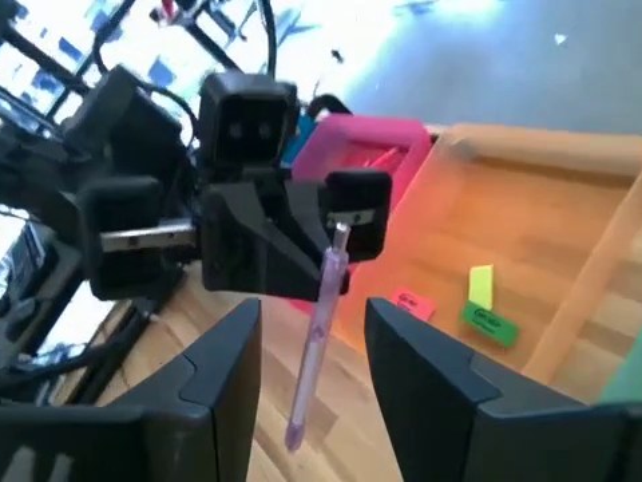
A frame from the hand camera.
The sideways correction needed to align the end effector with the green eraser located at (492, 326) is 0.18 m right.
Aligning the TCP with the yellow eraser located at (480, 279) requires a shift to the right.
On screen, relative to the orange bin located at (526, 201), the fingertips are lower.
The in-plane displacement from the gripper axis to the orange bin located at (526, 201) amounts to 0.24 m right and 0.06 m down.
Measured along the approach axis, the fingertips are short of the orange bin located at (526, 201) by 0.32 m.
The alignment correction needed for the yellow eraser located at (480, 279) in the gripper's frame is 0.18 m right and 0.12 m down.
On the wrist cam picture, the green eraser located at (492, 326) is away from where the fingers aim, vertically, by 0.15 m down.
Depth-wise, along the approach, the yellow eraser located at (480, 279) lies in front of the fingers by 0.28 m.
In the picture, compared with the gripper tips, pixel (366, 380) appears lower.
